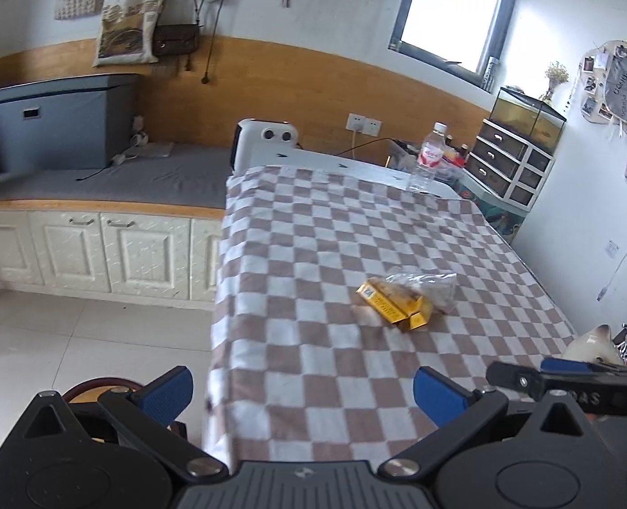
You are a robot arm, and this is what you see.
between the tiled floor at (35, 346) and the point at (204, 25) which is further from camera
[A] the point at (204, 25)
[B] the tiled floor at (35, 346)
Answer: A
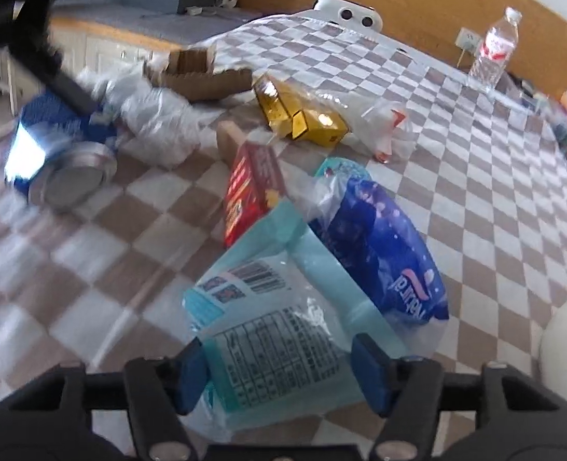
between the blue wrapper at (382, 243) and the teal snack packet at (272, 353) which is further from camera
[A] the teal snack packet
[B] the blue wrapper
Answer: B
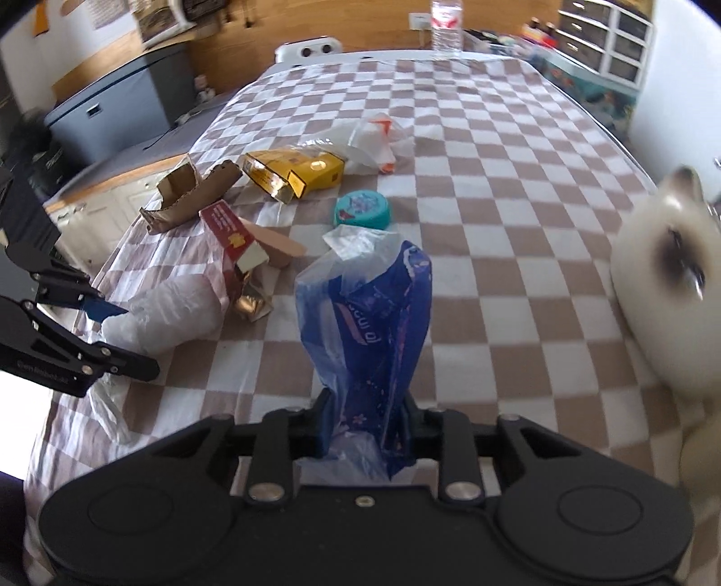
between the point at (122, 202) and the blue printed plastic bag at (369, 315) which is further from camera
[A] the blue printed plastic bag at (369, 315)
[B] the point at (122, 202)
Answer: B
